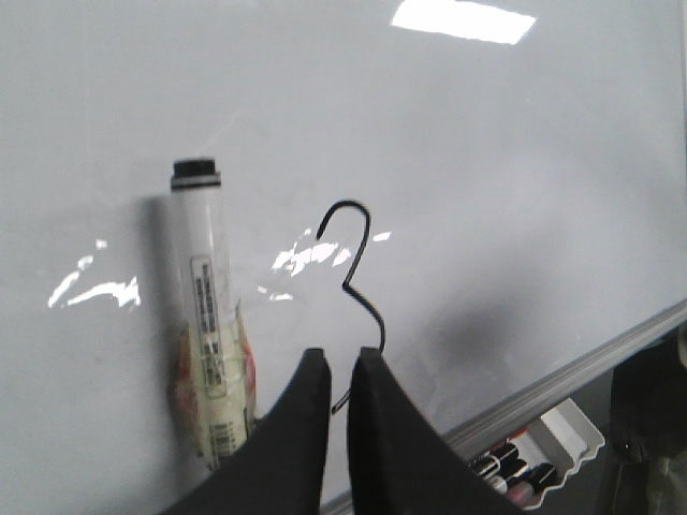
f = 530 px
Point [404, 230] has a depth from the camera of 26 centimetres.
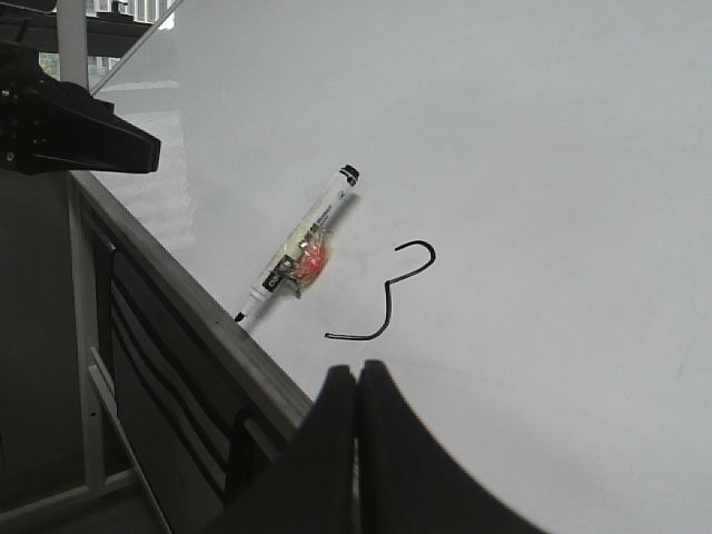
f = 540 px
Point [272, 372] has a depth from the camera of 37 centimetres.
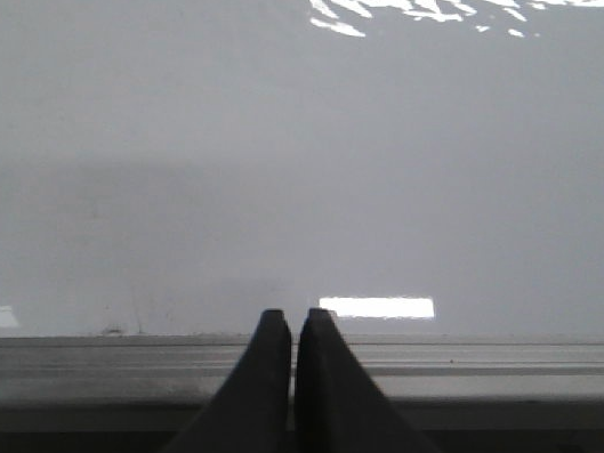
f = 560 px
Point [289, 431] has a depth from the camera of 10 centimetres.
